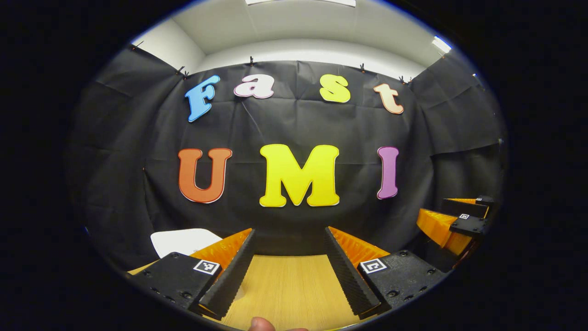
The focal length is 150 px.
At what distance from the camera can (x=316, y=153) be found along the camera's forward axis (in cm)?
61.6

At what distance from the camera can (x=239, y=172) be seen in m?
0.590

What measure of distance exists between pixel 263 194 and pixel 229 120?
0.435 meters

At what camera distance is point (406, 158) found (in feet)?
2.038

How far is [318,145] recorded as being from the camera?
630 millimetres

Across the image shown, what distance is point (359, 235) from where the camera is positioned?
593 millimetres

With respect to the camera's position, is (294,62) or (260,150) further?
(294,62)

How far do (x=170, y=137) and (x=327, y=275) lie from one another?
108.8 cm

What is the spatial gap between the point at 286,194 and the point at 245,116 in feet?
1.470

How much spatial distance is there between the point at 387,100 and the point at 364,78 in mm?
245

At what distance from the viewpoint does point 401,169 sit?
24.25 inches

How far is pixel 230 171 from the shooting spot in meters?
0.589

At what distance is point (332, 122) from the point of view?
65.6 cm

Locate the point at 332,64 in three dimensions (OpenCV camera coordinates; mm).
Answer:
(269, -800, 725)

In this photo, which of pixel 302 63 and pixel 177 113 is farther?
pixel 302 63

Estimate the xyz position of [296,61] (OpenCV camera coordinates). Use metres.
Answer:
(0.020, -0.773, 0.696)

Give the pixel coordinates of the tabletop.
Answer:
(285, 285)
